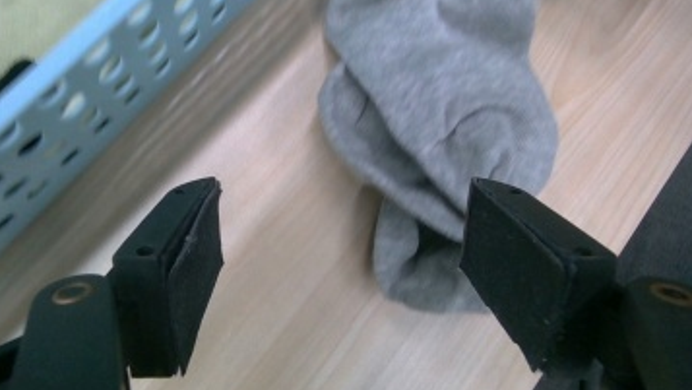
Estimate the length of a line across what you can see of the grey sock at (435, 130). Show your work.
Actual size ≈ 9.4 cm
Opposite edges: (324, 130), (557, 130)
Size in pixels = 557 - 324 = 233 px
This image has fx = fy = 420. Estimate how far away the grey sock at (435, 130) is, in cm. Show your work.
Distance from the camera = focal length · actual size / size in pixels = 420 · 9.4 / 233 = 16.9 cm
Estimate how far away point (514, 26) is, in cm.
17.3
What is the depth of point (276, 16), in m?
0.186
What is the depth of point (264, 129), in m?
0.182
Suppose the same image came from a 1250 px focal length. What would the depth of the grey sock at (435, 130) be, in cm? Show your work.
Distance from the camera = focal length · actual size / size in pixels = 1250 · 9.4 / 233 = 50.4 cm
